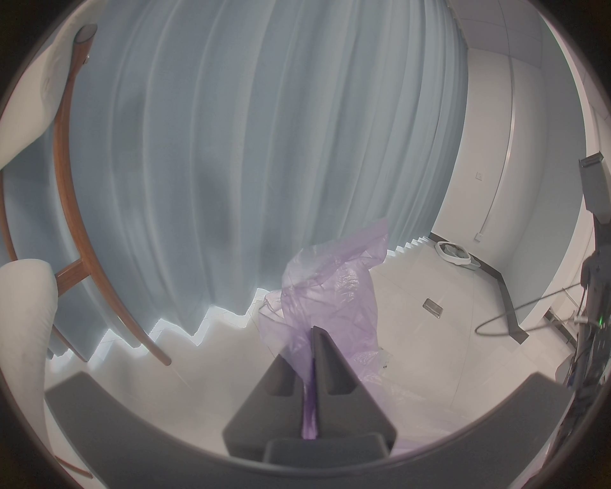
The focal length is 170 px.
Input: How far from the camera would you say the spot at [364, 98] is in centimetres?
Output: About 41.0 centimetres
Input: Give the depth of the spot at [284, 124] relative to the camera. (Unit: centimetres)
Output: About 37.5 centimetres
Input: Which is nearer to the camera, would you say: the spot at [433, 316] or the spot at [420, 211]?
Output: The spot at [433, 316]
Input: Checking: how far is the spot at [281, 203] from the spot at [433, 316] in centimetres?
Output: About 92.1 centimetres
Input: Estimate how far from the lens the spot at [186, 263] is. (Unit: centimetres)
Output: About 37.5 centimetres
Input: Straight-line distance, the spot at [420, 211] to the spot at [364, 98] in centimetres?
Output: About 112.4 centimetres
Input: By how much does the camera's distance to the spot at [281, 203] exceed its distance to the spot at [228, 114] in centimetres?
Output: About 22.6 centimetres
